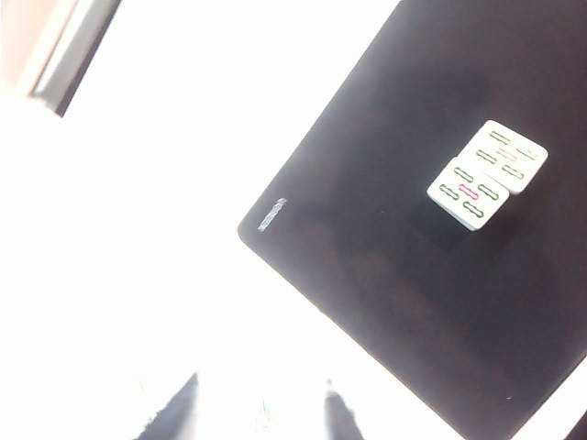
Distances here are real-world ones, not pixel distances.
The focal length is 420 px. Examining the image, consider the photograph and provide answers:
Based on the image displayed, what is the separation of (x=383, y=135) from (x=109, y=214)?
0.294 m

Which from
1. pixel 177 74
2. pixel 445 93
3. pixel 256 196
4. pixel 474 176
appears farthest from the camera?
pixel 177 74

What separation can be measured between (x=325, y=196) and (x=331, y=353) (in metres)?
0.138

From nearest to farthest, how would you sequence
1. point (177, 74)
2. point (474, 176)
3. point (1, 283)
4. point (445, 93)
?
1. point (474, 176)
2. point (445, 93)
3. point (177, 74)
4. point (1, 283)

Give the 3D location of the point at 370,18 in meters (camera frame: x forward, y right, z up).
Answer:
(0.375, 0.062, 0.182)

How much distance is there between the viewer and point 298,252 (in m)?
0.376

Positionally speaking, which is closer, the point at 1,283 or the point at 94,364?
the point at 94,364

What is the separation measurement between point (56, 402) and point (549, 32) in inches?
22.87

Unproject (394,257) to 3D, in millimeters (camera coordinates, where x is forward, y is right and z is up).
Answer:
(352, 79, -30)

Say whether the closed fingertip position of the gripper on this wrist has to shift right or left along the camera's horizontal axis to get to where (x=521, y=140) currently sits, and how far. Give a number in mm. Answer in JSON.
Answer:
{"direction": "right", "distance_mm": 161}

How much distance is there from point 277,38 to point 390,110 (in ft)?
0.438

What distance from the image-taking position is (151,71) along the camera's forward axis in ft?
1.443

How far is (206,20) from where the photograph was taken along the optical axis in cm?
42.5

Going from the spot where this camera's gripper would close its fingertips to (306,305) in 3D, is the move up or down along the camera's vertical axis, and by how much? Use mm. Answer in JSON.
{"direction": "down", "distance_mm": 38}

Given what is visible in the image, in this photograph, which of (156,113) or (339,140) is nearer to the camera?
(339,140)

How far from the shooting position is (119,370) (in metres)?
0.423

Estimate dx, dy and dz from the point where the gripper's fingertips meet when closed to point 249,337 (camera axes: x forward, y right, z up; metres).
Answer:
(0.292, -0.038, -0.070)

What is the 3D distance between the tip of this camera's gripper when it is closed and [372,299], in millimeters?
270

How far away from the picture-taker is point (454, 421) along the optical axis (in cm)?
32.9

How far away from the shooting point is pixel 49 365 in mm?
449

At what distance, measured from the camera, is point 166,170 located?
1.398 ft

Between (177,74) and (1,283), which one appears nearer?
(177,74)

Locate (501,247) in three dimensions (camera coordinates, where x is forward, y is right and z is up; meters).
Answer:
(0.329, 0.157, -0.020)

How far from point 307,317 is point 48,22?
449 millimetres

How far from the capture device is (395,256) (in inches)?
13.84

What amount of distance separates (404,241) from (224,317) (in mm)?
182

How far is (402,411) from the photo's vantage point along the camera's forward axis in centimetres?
34.3
